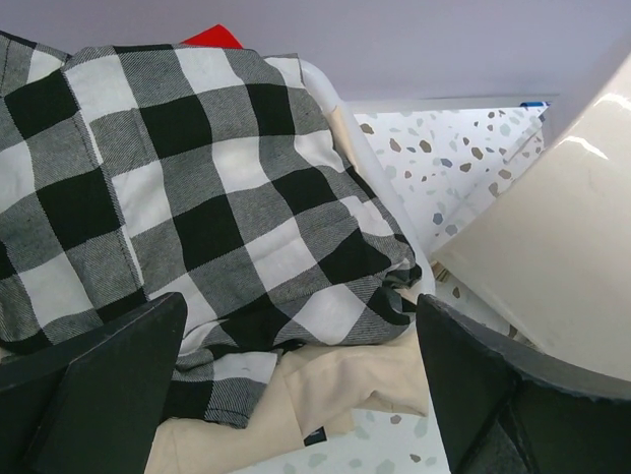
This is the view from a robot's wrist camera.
How far away does the spot at (173, 111) sit from the point where this was shot? ~26.6 cm
How far does the spot at (517, 231) lie from the point of view of this shot? ~25.8 cm
How far is the spot at (160, 315) from me, looking through this camera? ~12.5 cm
Could you check which is nearer to the camera, the spot at (307, 85) or the spot at (26, 281)? The spot at (26, 281)
